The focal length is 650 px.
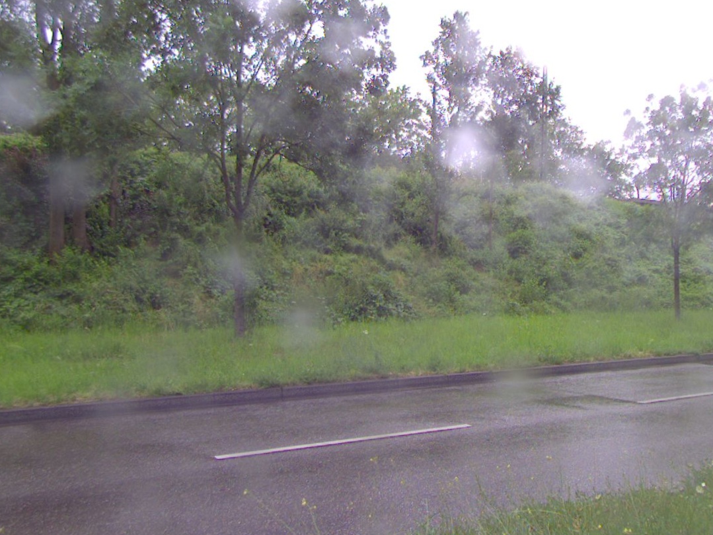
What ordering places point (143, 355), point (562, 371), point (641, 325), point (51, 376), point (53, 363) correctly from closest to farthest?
point (51, 376), point (53, 363), point (143, 355), point (562, 371), point (641, 325)

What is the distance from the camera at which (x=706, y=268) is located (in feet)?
91.4

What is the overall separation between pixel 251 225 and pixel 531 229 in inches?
508

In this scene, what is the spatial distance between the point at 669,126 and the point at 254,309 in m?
13.7

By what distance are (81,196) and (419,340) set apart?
11.9 meters

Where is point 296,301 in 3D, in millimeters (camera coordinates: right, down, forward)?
(-1614, 871, 17635)

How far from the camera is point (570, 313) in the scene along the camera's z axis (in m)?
19.5

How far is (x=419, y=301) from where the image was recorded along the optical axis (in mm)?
18970

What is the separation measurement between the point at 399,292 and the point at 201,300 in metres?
5.58

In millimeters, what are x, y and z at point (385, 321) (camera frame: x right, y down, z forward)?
(741, 1309, 16386)

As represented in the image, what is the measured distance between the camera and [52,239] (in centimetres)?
1752

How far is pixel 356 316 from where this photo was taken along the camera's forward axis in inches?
658

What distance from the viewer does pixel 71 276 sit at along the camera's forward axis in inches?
662

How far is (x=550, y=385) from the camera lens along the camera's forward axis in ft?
41.5

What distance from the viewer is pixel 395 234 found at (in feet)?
77.8

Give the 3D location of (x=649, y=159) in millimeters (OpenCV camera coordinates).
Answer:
(9893, -3509, 21571)

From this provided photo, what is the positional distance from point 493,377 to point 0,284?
37.4ft

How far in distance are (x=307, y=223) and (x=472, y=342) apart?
1010cm

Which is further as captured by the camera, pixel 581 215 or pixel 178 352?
pixel 581 215

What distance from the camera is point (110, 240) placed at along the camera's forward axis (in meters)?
18.6

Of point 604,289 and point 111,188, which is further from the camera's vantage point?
point 604,289

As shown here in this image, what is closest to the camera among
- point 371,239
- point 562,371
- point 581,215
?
point 562,371

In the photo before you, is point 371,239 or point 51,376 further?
point 371,239
